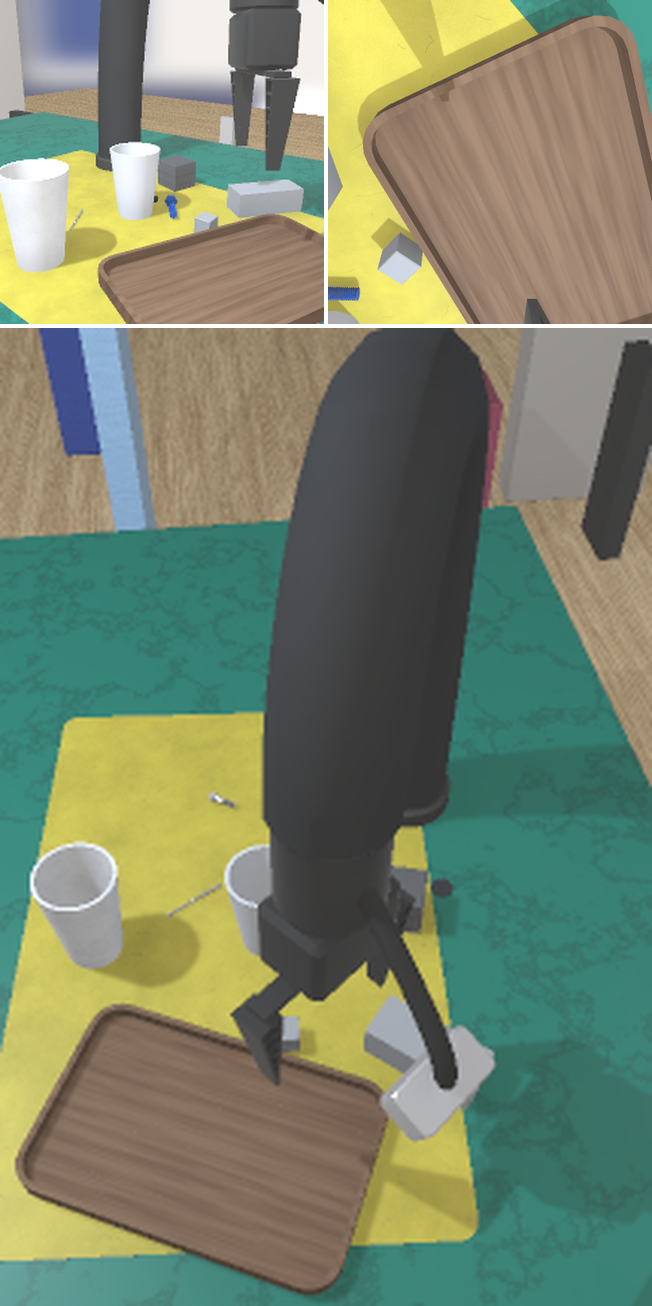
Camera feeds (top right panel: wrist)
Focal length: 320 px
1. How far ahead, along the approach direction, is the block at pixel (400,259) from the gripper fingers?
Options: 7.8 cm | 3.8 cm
7.8 cm
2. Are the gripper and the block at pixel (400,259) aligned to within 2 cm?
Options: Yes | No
No
